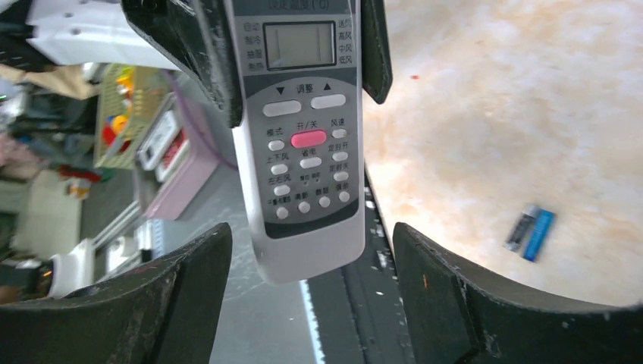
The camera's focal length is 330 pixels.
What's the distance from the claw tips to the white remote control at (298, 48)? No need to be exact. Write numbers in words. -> seventy-six millimetres
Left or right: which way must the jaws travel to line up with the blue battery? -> right
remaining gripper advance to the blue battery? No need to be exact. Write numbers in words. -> sixty-four millimetres
